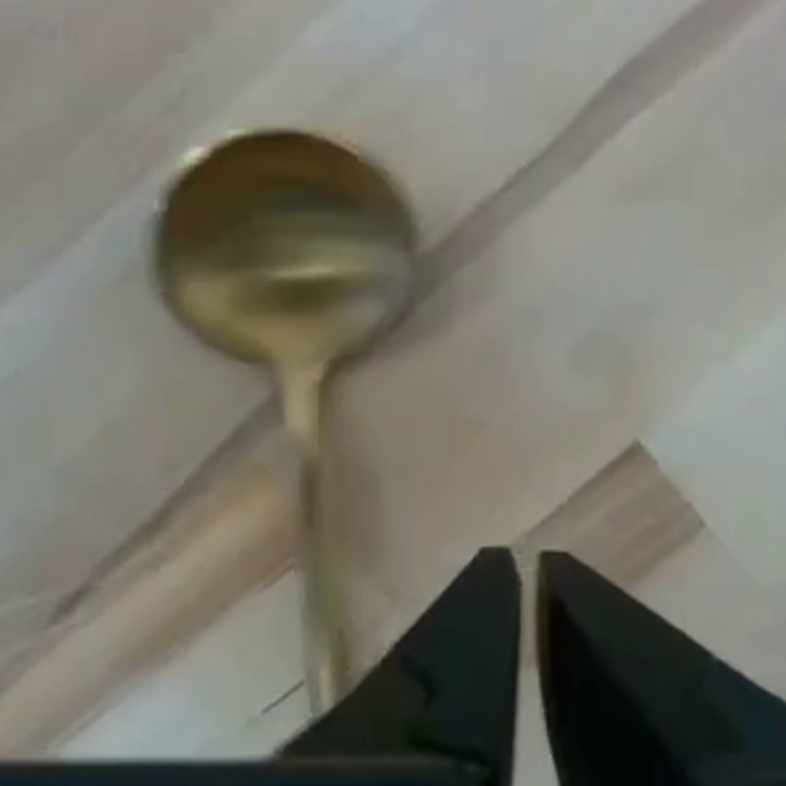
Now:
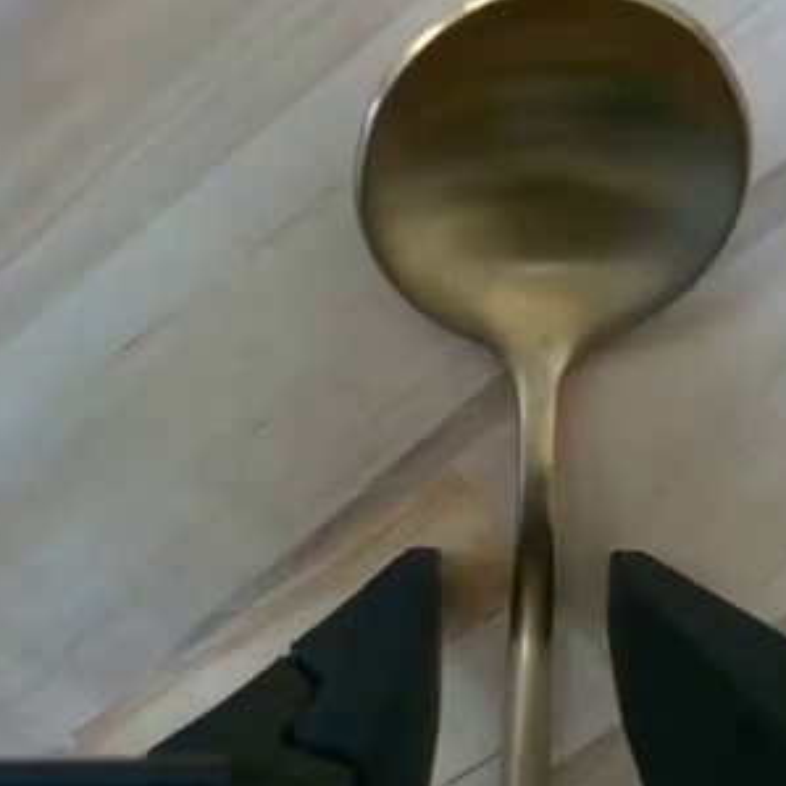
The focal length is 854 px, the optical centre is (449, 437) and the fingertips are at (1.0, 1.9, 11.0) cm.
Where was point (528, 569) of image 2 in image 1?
[311, 527]
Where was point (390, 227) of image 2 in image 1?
[184, 288]
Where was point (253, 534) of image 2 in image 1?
[105, 522]
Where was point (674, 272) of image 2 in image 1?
[387, 303]
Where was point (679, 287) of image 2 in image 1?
[392, 318]
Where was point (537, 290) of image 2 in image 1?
[294, 324]
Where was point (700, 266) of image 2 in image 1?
[404, 303]
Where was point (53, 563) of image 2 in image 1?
out of view
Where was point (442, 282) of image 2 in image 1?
[225, 324]
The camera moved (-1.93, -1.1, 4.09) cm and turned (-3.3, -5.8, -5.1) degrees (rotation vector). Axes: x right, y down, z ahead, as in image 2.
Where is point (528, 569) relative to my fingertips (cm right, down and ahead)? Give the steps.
Match in image 1: (311, 527)
Lens distortion: small
Without the rotation = (311, 527) rotated by (3.3, 5.8, 5.1) degrees = (394, 468)
Disparity in x = 394 - 528 = -134 px
Pixels from centre = 394 - 449 = -55 px
Depth = (focal length * move right - pixels from centre * move ahead) / disparity = (854 * (-1.93) - (-55) * 4.09) / (-134) = (-1648.22 - (-224.95)) / (-134) = -1423.27 / (-134) = 10.6 cm
Right of the camera = (x - centre x) * depth / focal length = (528 - 449) * 10.6 / 854 = 1.0 cm
Down from the camera = (y - centre y) * depth / focal length = (569 - 437) * 10.6 / 854 = 1.6 cm
From the fingertips = (right, down, depth) - fingertips = (1.0, 1.6, 10.6) - (1.0, 1.9, 11.0) = (0.0, -0.3, -0.4) cm
Is that point where the fingertips would close? yes
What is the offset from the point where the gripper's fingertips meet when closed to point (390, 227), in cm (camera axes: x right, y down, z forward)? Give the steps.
Match in image 1: (184, 288)
Lens distortion: small
Without the rotation = (184, 288) rotated by (3.3, 5.8, 5.1) degrees = (290, 222)
Disparity in x = 290 - 390 = -100 px
Pixels from centre = 290 - 449 = -159 px
Depth = (focal length * move right - pixels from centre * move ahead) / disparity = (854 * (-1.93) - (-159) * 4.09) / (-100) = (-1648.22 - (-650.31)) / (-100) = -997.91 / (-100) = 10.0 cm
Right of the camera = (x - centre x) * depth / focal length = (390 - 449) * 10.0 / 854 = -0.7 cm
Down from the camera = (y - centre y) * depth / focal length = (227 - 437) * 10.0 / 854 = -2.5 cm
From the fingertips = (right, down, depth) - fingertips = (-0.7, -2.5, 10.0) - (1.0, 1.9, 11.0) = (-1.7, -4.4, -1.0) cm
Is that point where the fingertips would close? no
